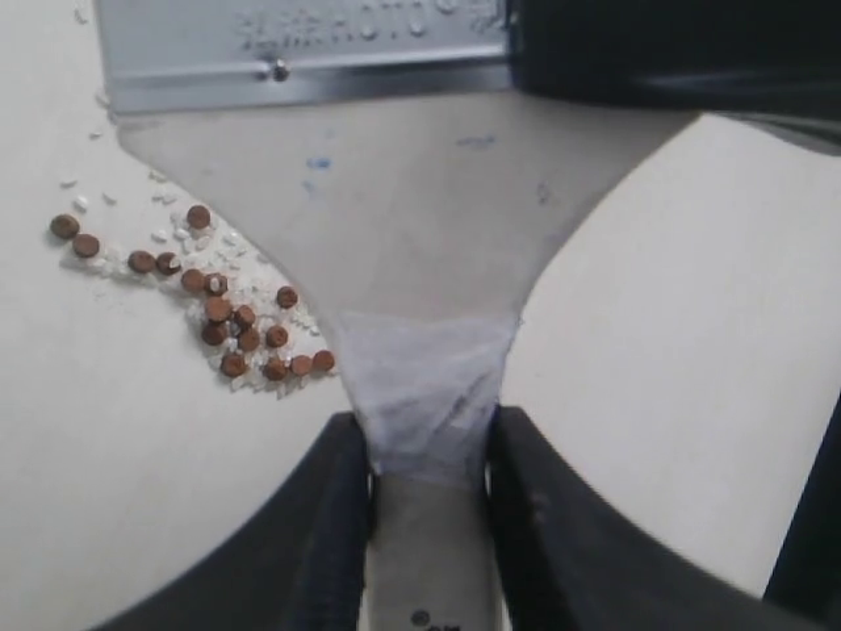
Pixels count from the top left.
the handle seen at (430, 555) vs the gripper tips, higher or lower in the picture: lower
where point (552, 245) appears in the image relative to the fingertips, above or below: above
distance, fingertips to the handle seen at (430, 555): 2 cm
